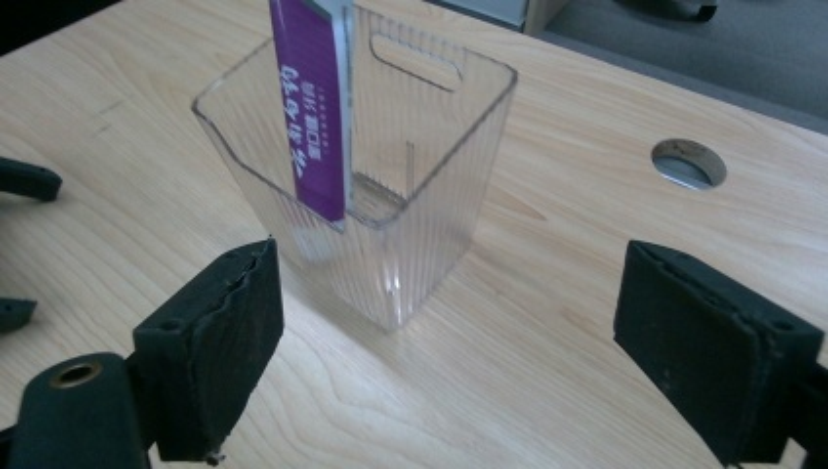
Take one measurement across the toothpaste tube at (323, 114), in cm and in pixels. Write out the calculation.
True span ≈ 3.1 cm
Edge pixels: (286, 114), (350, 114)
Apparent span = 350 - 286 = 64 px
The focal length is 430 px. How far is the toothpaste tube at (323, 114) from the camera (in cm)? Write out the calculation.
Depth = focal length * true span / apparent span = 430 * 3.1 / 64 = 20.8 cm
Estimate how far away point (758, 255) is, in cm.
25.5
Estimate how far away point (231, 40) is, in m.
0.40
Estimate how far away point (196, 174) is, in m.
0.30
